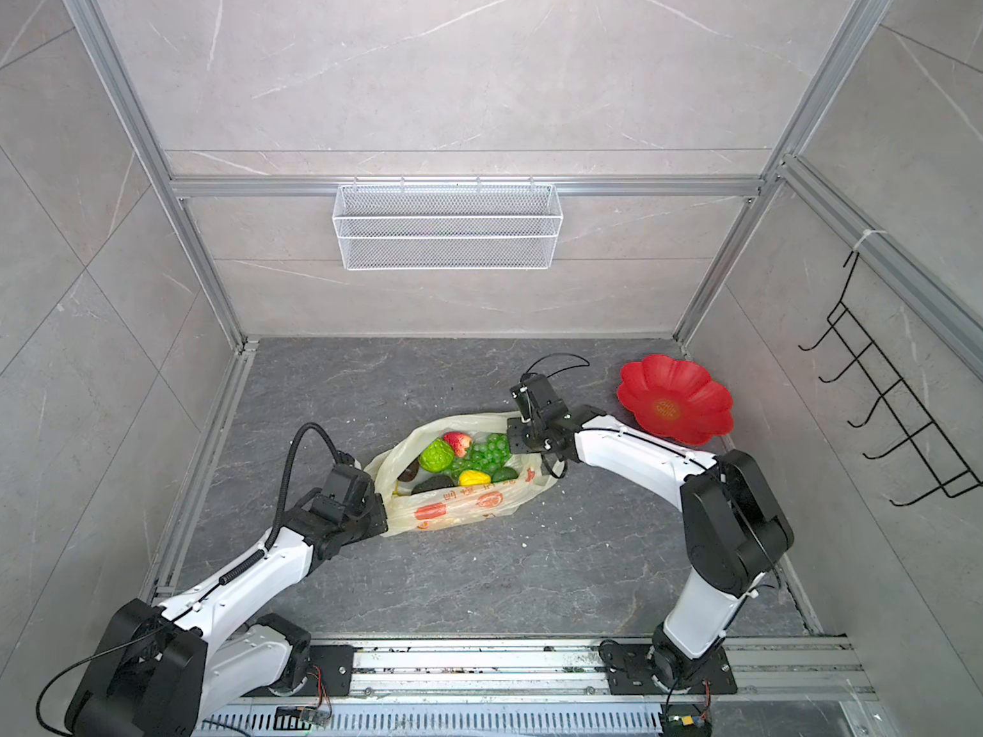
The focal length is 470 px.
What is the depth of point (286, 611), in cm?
81.2
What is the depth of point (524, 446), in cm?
84.9
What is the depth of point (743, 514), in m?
0.516
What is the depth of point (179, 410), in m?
1.016
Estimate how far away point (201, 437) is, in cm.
110.4
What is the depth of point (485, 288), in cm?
115.4
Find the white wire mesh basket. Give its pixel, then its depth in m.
(379, 232), 0.902 m
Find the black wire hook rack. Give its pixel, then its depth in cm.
(846, 322), 77.4 cm
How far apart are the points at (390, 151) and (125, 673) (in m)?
0.875
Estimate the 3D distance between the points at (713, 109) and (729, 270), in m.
0.379
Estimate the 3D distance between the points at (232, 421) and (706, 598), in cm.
95.8
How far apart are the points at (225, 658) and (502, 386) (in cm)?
77.9
